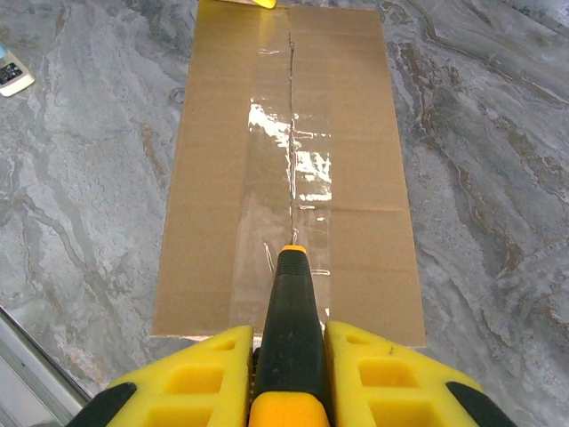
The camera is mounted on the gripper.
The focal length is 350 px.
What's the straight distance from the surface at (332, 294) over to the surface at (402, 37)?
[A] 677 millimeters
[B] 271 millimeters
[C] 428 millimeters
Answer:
C
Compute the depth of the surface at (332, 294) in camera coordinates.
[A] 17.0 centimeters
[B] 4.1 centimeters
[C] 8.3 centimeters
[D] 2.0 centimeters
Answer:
A
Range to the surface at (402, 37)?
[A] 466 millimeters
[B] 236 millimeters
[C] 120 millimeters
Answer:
A
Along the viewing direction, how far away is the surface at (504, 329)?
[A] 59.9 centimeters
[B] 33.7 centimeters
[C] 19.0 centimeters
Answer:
B
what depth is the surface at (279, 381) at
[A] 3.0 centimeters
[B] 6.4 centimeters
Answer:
B
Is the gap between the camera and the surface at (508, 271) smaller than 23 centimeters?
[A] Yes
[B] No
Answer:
B
